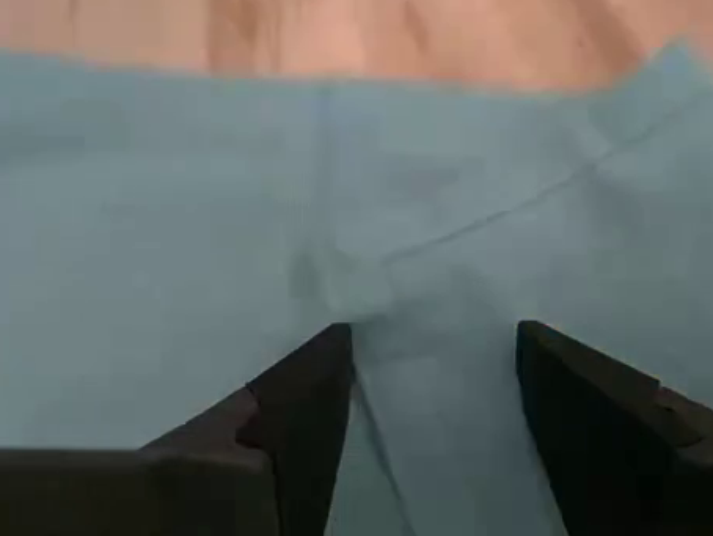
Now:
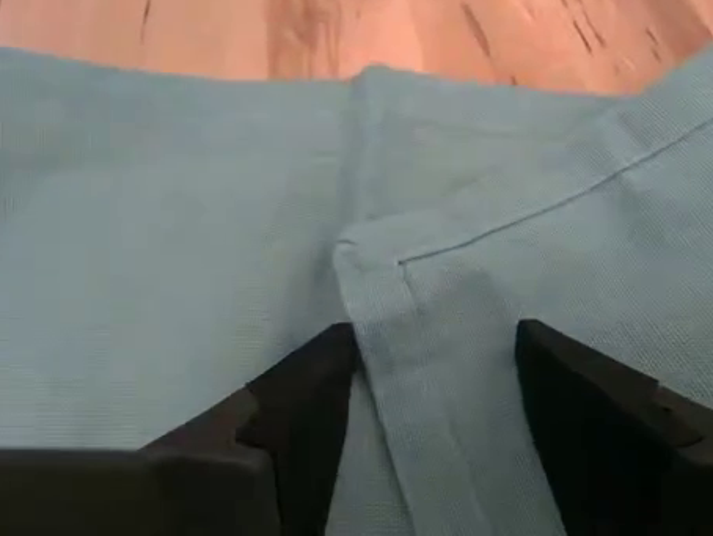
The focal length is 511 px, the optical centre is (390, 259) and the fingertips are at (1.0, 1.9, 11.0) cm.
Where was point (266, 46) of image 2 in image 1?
[205, 34]
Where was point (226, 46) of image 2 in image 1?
[165, 36]
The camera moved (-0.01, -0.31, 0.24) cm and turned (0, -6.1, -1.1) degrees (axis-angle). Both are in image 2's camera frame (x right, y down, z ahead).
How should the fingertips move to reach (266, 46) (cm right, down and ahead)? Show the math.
Same point in image 1: (205, 34)
Lens distortion: small
With the camera's turn undone = (205, 34) rotated by (0, 6.1, 1.1) degrees = (269, 38)
Disparity in y = 38 − 46 = -8 px, too small to triangulate
Depth ≈ 14.6 cm
Right of the camera = (x − centre x) × depth ÷ focal length = (266 − 390) × 14.6 ÷ 511 = -3.5 cm
Down from the camera = (y − centre y) × depth ÷ focal length = (46 − 259) × 14.6 ÷ 511 = -6.1 cm
From the fingertips = (right, down, depth) − fingertips = (-3.5, -6.1, 14.6) − (1.0, 1.9, 11.0) = (-4.5, -8.0, 3.6) cm
Would closing now pinch that exact spot? no
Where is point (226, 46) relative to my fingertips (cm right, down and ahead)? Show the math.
Same point in image 1: (165, 36)
Lens distortion: small
With the camera's turn undone = (165, 36) rotated by (0, 6.1, 1.1) degrees = (231, 41)
Disparity in x = 231 − 226 = 5 px, too small to triangulate
Depth ≈ 14.6 cm
Right of the camera = (x − centre x) × depth ÷ focal length = (226 − 390) × 14.6 ÷ 511 = -4.7 cm
Down from the camera = (y − centre y) × depth ÷ focal length = (46 − 259) × 14.6 ÷ 511 = -6.1 cm
From the fingertips = (right, down, depth) − fingertips = (-4.7, -6.1, 14.6) − (1.0, 1.9, 11.0) = (-5.7, -8.0, 3.6) cm
Would closing now pinch that exact spot? no
